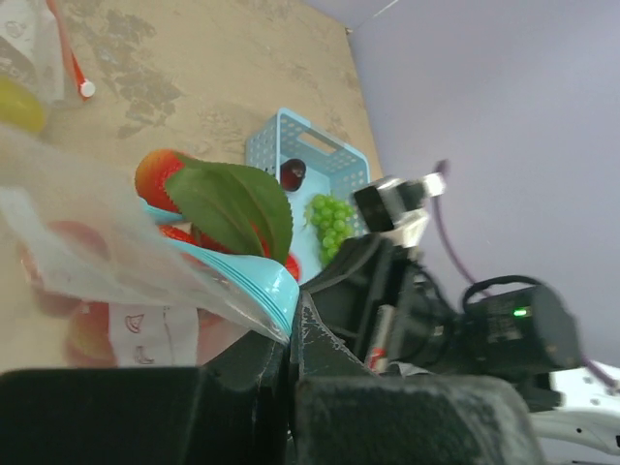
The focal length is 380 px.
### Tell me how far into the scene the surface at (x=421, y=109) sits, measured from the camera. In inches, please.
32.7 in

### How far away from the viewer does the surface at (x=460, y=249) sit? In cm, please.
80.4 cm

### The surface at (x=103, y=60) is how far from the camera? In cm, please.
42.6 cm

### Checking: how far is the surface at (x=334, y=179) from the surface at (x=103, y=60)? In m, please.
0.392 m

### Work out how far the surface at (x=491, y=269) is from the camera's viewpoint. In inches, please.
30.2 in

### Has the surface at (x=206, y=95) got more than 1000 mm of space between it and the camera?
no

